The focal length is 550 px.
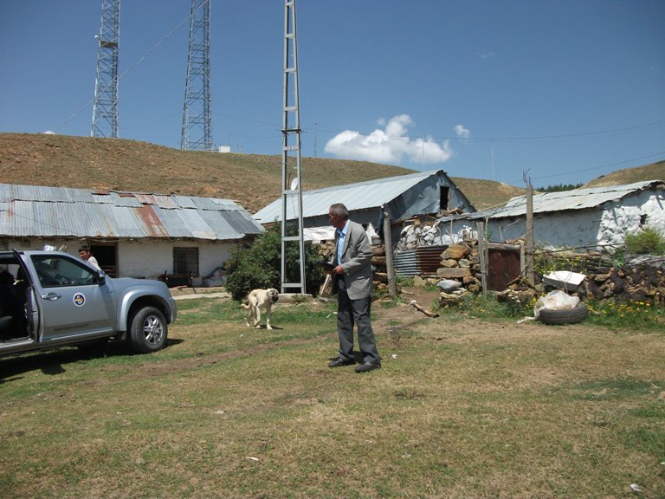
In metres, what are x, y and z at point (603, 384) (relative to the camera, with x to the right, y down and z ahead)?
(2.79, 1.39, 5.63)

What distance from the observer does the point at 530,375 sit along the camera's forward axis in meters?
6.09

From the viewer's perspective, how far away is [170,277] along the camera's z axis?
21.8 meters

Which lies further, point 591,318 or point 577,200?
point 577,200

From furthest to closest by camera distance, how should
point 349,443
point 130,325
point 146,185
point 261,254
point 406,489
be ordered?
point 146,185 > point 261,254 > point 130,325 > point 349,443 > point 406,489

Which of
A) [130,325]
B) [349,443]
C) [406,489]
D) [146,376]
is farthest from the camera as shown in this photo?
[130,325]

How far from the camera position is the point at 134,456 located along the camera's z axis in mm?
3947

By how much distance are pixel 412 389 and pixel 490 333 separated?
12.9 ft

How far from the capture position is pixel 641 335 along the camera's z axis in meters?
8.34

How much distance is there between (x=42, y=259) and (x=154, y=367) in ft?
7.17

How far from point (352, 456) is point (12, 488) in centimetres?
225

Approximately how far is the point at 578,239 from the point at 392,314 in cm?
829

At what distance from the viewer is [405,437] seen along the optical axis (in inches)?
166

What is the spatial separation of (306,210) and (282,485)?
23192 mm

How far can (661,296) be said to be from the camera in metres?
10.0

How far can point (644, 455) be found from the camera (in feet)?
12.4

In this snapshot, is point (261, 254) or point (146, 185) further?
point (146, 185)

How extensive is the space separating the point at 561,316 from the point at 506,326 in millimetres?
944

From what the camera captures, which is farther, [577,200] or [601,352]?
[577,200]

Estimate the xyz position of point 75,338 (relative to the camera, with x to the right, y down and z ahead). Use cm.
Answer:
(-361, 125, 767)

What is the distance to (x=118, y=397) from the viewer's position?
5918 mm

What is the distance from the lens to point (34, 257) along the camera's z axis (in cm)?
745

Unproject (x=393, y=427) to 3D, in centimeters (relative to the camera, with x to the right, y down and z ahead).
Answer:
(50, 145, 443)
